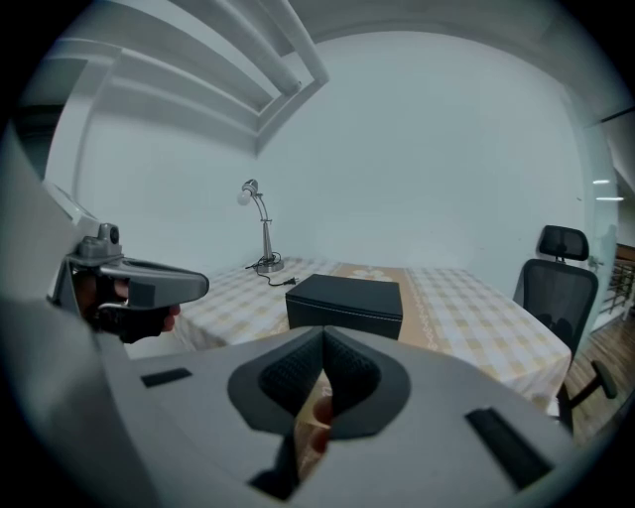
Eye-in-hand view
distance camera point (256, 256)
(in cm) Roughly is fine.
about 93 cm
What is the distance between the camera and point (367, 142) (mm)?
about 633 mm
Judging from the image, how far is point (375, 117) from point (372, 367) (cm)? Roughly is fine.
about 95 cm
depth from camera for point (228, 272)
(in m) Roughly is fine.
about 0.69 m
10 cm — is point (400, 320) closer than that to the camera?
nope
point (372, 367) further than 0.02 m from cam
yep
